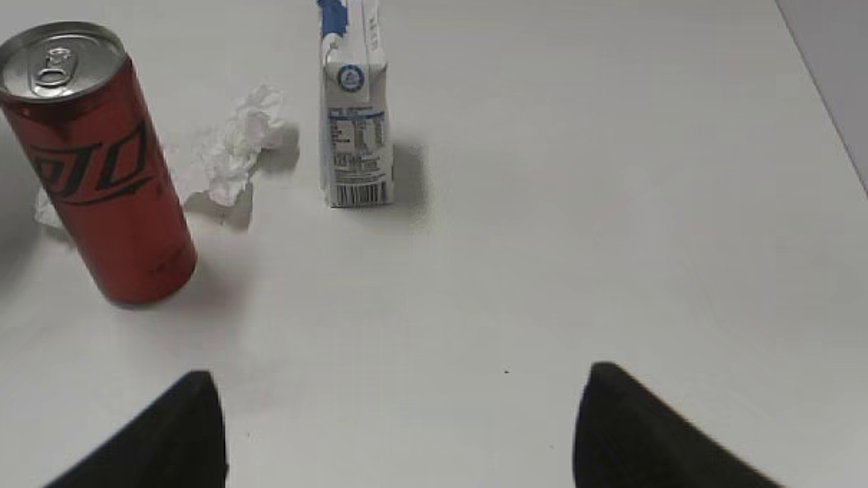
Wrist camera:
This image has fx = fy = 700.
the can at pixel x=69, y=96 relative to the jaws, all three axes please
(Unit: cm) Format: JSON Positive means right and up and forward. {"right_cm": -12.7, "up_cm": 2.3, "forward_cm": 18.5}
